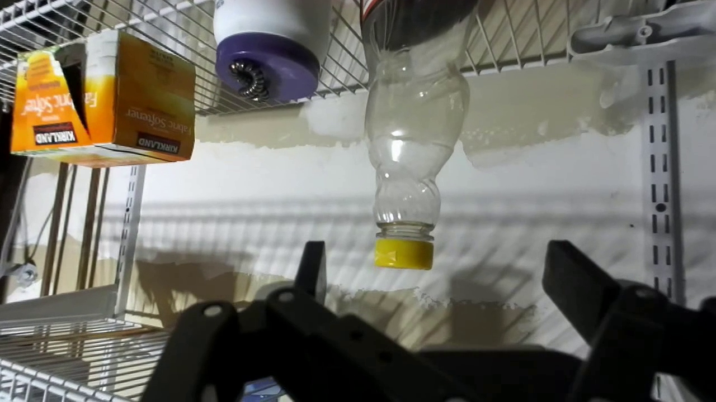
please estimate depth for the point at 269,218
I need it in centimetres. About 67.1 cm
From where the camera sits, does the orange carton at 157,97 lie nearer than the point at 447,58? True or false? False
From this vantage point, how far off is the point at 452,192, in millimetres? About 536 mm
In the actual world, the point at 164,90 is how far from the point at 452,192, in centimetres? About 37.6 cm
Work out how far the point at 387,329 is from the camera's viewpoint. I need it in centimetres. About 54.4 cm
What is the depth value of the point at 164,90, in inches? About 19.2 in
